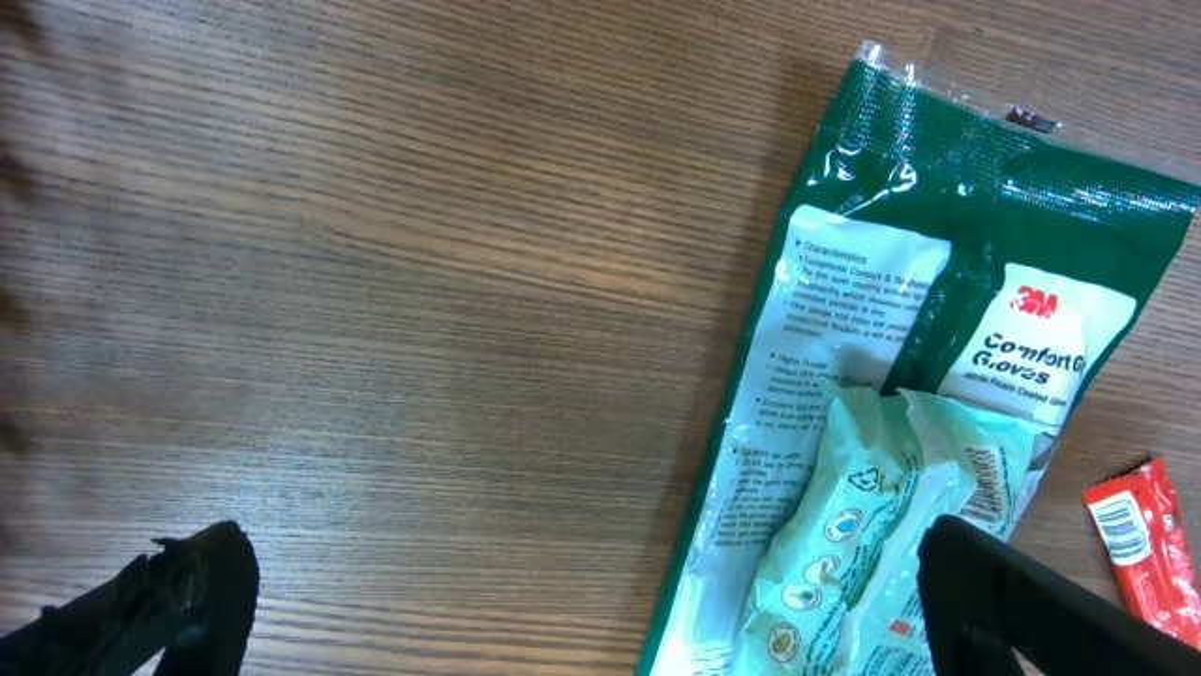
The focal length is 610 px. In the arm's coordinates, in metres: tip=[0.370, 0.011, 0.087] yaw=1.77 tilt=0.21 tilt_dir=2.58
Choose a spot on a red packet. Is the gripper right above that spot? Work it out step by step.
Red packet: pixel (1132, 500)
Where the gripper would land: (553, 352)
Gap right in the picture ≈ 0.230 m
Gap up in the picture ≈ -0.072 m
Picture right, in the arm's axes = (cos(yaw), sin(yaw)) = (cos(1.77), sin(1.77)) = (-0.198, 0.980)
Picture up, in the arm's axes = (-sin(yaw), cos(yaw)) = (-0.980, -0.198)
Move = gap right · picture right + gap up · picture up = 0.230 · (-0.198, 0.980) + (-0.072) · (-0.980, -0.198) = (0.025, 0.240) m
Goal = tip + move = (0.370, 0.011) + (0.025, 0.240) = (0.395, 0.251) m
Distance to move = √(0.025² + 0.240²) = 0.241 m
Lined up (within 0.02 m)? 0.241 ≥ 0.02, so no
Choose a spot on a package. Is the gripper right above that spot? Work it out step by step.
Package: pixel (972, 246)
Where the gripper would land: (553, 352)
Gap right in the picture ≈ 0.127 m
Gap up in the picture ≈ 0.033 m
Picture right, in the arm's axes = (cos(yaw), sin(yaw)) = (cos(1.77), sin(1.77)) = (-0.198, 0.980)
Picture up, in the arm's axes = (-sin(yaw), cos(yaw)) = (-0.980, -0.198)
Move = gap right · picture right + gap up · picture up = 0.127 · (-0.198, 0.980) + 0.033 · (-0.980, -0.198) = (-0.057, 0.118) m
Goal = tip + move = (0.370, 0.011) + (-0.057, 0.118) = (0.313, 0.129) m
Distance to move = √((-0.057)² + 0.118²) = 0.131 m
Lined up (within 0.02 m)? 0.131 ≥ 0.02, so no
